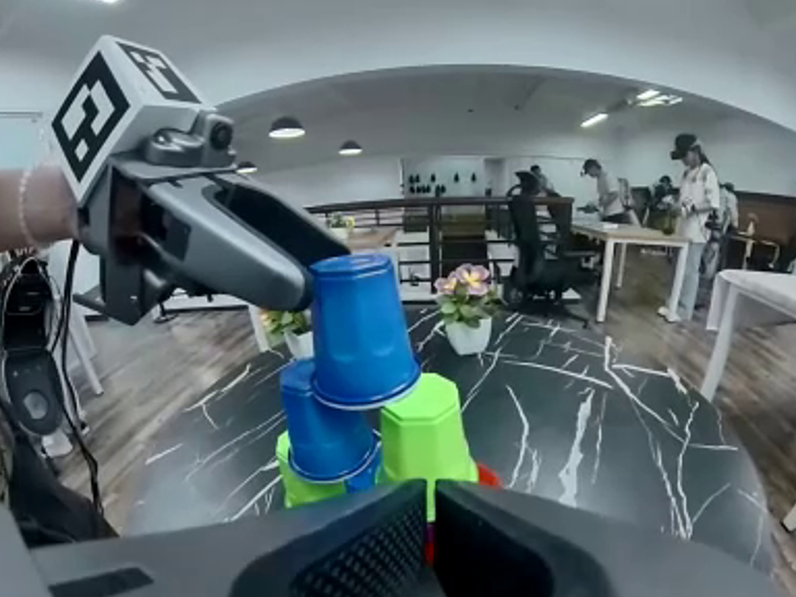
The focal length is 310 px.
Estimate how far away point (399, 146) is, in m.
3.894
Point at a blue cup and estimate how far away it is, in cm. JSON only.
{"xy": [365, 363], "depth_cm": 17.1}
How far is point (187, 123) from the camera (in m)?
0.136
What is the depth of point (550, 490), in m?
0.285
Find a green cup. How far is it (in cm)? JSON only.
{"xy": [301, 494], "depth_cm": 24.6}
